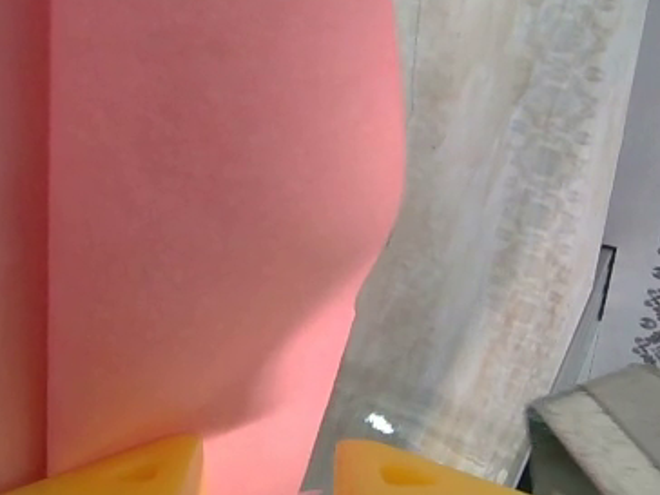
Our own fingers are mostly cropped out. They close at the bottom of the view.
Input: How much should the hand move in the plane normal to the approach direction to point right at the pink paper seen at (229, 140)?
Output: left by 0.5 centimeters / up by 4.1 centimeters
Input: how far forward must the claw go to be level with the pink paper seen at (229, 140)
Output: about 1.4 centimeters
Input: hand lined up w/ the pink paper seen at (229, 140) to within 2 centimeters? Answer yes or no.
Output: no
